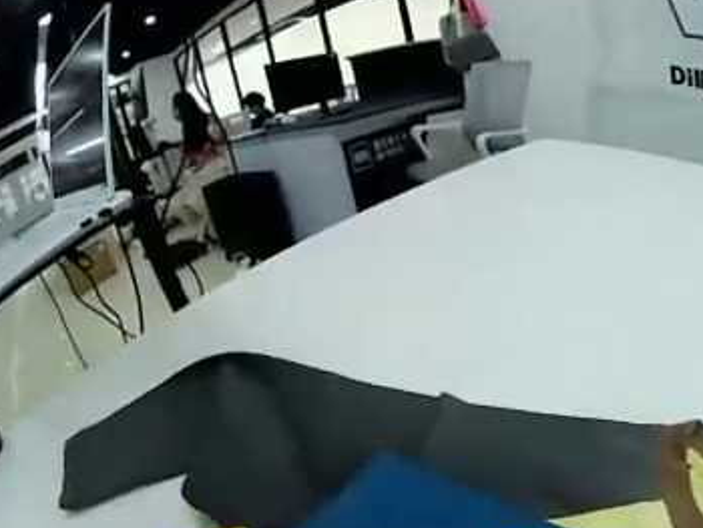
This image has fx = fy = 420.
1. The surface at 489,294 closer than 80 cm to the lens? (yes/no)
yes
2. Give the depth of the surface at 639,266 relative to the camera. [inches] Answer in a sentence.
In this image, the depth of the surface at 639,266 is roughly 12.7 in.
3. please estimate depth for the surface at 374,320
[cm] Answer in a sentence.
The estimated depth of the surface at 374,320 from the camera is 32.8 cm.
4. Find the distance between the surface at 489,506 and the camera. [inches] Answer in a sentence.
The z-distance from the camera to the surface at 489,506 is 6.2 in.
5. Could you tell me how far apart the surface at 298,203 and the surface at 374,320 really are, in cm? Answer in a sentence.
A straight line from the surface at 298,203 to the surface at 374,320 would be 208.7 cm long.
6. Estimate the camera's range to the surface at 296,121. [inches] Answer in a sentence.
The distance from the camera to the surface at 296,121 is 97.7 in.
